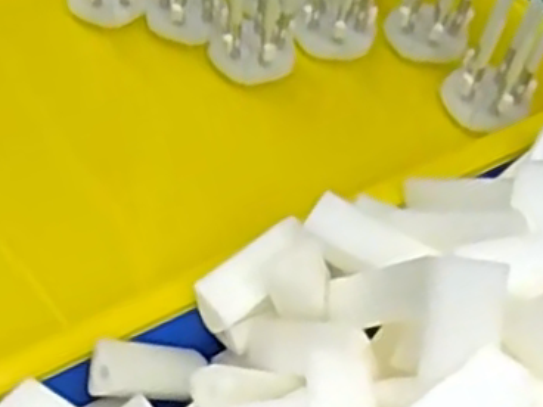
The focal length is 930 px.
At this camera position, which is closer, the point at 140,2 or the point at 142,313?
the point at 142,313

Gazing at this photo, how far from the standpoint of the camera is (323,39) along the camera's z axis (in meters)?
0.442

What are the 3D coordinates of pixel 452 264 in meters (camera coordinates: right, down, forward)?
(0.050, 0.017, 0.265)

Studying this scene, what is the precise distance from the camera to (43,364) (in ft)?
0.961

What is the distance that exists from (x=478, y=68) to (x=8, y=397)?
24.5 centimetres

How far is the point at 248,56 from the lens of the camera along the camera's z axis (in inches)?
16.67

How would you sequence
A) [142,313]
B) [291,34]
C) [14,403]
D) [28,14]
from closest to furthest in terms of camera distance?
[14,403]
[142,313]
[291,34]
[28,14]

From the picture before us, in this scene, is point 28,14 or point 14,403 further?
point 28,14

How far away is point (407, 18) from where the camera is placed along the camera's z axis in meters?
0.446

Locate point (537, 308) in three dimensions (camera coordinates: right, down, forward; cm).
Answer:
(7.4, 3.0, 27.1)

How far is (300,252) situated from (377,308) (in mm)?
30

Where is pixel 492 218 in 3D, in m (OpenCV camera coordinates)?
(0.069, 0.005, 0.304)

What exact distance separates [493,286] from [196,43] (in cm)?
22.2

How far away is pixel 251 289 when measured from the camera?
12.01 inches

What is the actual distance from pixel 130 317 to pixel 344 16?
0.643ft

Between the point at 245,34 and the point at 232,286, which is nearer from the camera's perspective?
the point at 232,286

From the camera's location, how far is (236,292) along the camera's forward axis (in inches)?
12.00

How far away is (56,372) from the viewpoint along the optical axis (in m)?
0.296

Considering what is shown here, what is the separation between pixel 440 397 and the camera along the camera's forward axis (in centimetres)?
25.1

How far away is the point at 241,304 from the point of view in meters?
0.306

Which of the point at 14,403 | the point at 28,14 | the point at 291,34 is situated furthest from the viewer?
the point at 28,14

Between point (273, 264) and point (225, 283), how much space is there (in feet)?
0.060

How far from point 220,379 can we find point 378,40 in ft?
0.733
